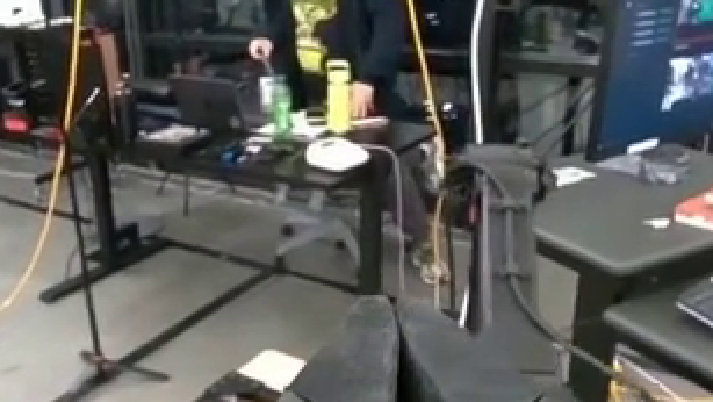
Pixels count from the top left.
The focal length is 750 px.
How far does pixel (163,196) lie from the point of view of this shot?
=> 416.8 centimeters
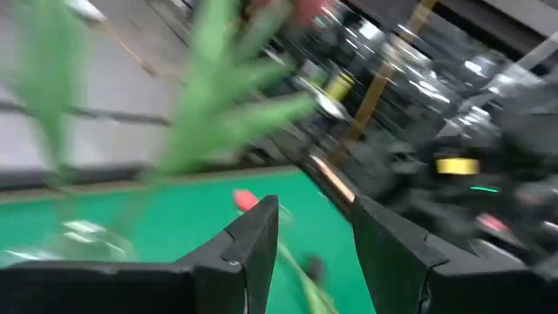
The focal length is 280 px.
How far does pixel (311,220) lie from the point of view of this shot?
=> 61.9 centimeters
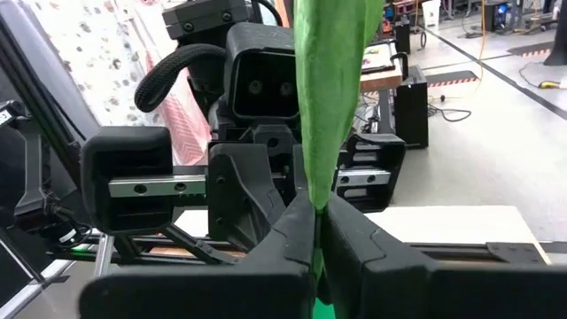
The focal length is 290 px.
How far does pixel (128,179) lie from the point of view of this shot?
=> 14.7 centimeters
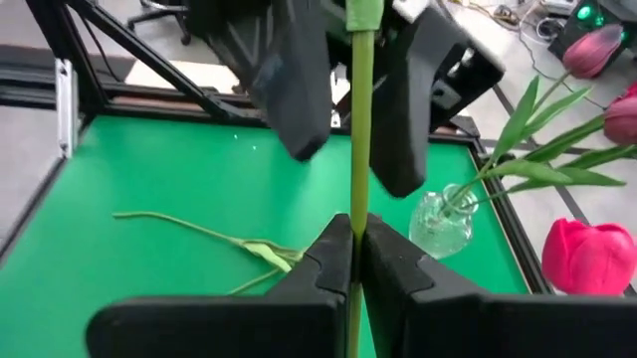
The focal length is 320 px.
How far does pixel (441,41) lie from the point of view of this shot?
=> 12.9 centimeters
